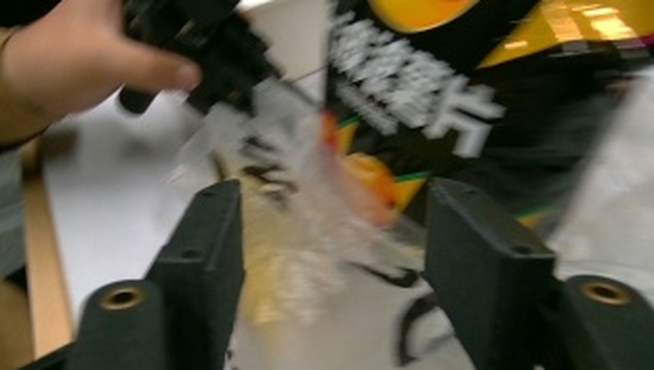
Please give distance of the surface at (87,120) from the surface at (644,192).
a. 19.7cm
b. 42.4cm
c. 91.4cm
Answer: b
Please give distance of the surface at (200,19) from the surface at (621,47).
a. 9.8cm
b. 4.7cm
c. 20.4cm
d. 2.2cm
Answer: c
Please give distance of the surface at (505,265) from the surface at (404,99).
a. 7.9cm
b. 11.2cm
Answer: b
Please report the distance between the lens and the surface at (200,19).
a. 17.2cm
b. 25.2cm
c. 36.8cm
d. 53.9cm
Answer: b
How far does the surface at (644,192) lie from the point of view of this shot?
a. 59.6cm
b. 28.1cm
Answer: b
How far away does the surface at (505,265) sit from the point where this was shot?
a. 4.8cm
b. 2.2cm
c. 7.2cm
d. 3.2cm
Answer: c
